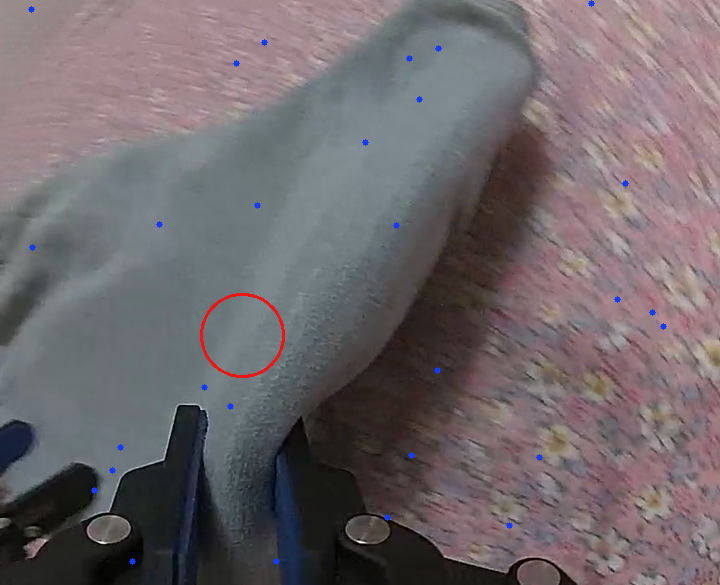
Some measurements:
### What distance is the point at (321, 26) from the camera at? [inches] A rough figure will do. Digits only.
10

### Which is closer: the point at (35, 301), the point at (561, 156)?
point at (561, 156)

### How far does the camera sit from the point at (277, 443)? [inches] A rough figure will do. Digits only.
4

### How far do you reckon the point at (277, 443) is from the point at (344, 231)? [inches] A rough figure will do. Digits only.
2

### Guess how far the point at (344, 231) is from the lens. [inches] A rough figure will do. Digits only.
5

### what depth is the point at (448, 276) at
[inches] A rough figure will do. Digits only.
7

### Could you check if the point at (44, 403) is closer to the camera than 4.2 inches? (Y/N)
N.

